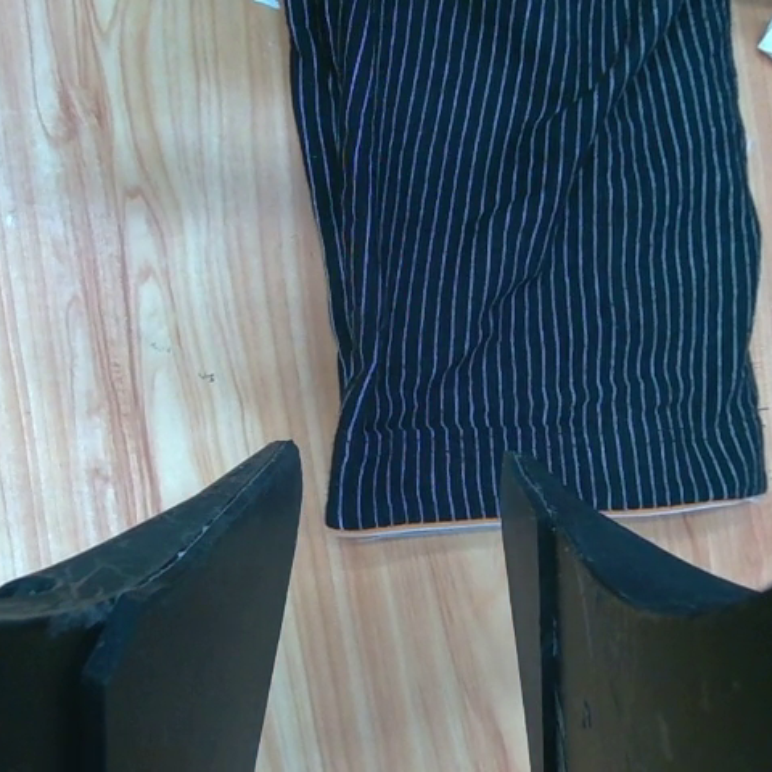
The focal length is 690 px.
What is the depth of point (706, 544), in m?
0.256
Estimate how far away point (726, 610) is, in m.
0.041
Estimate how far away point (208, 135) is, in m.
0.212
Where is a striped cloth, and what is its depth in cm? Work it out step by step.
Pixel: (525, 135)
Edges: (327, 266), (759, 231)
Size in the image = √((759 - 327)² + (266 - 231)²) = 433 px
Actual size ≈ 15.0 cm
Distance from the camera = focal length · actual size / size in the image = 690 · 15.0 / 433 = 23.9 cm
